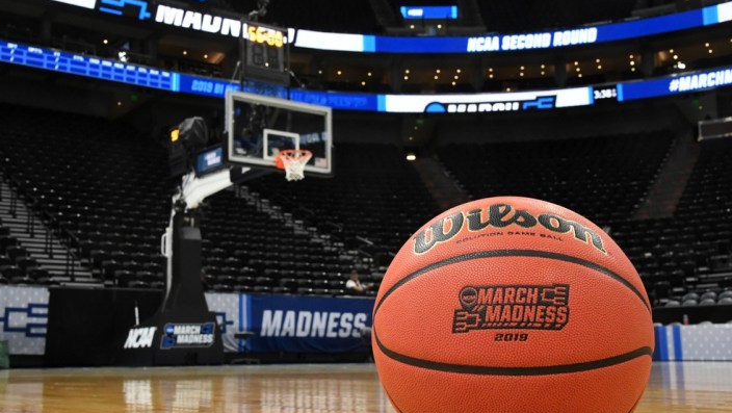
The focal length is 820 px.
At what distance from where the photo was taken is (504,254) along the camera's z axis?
2.07 m

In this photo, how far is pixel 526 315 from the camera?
197cm

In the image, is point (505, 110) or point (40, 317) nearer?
point (40, 317)

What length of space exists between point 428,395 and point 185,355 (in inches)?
406

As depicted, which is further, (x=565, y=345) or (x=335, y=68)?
(x=335, y=68)

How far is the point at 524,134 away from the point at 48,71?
1504 centimetres

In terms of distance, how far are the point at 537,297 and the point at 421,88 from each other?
2566 centimetres

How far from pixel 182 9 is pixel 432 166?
9.22m

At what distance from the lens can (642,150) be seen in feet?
82.4

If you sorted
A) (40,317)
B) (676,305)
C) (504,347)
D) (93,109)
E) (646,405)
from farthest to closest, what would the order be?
(93,109)
(676,305)
(40,317)
(646,405)
(504,347)

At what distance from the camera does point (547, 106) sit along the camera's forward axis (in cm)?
2498

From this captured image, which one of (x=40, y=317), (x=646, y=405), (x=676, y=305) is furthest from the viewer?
(x=676, y=305)

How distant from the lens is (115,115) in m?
23.7

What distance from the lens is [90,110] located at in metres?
23.3

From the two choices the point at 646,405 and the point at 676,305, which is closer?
the point at 646,405

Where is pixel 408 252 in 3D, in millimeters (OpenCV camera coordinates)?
(119, 130, 2314)

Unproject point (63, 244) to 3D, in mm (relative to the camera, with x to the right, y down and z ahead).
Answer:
(-5852, 745, 15770)

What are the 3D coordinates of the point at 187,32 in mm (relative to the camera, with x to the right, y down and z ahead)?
(-4877, -4748, 22332)

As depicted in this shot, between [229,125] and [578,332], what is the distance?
1017 centimetres

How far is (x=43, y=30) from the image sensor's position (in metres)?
21.1

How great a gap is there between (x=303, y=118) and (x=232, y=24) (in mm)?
11057

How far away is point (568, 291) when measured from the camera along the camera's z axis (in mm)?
2014

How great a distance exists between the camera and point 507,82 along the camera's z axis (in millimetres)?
27495
